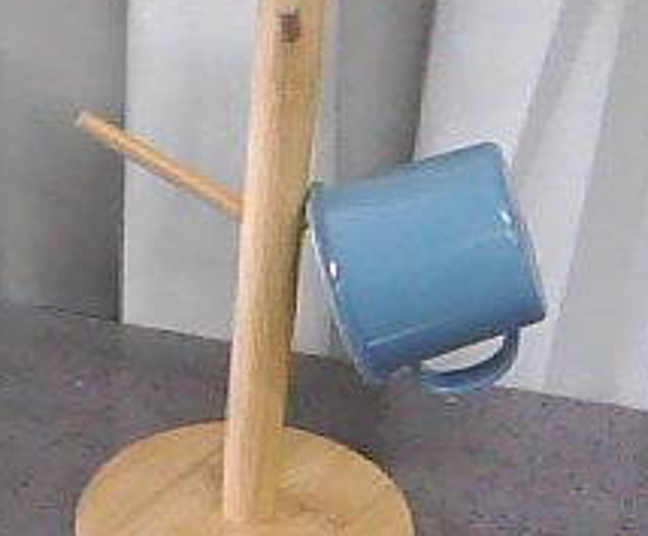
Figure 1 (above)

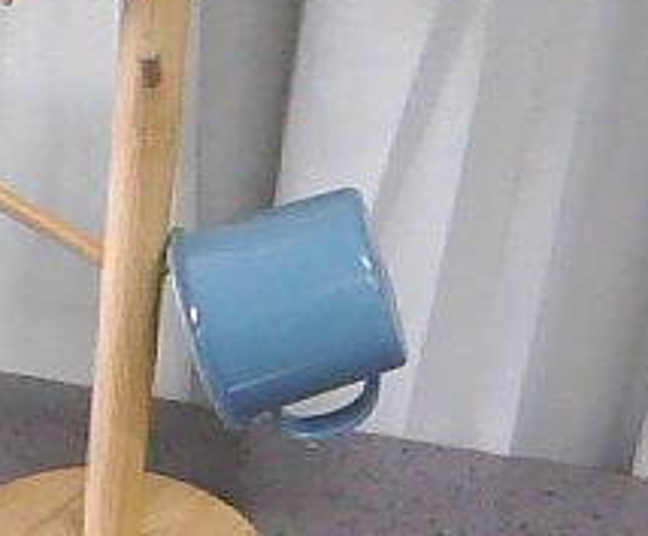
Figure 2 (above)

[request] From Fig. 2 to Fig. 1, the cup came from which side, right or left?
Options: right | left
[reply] left
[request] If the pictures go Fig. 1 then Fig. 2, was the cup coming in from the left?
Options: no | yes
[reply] no
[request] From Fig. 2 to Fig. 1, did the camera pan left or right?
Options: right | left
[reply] left
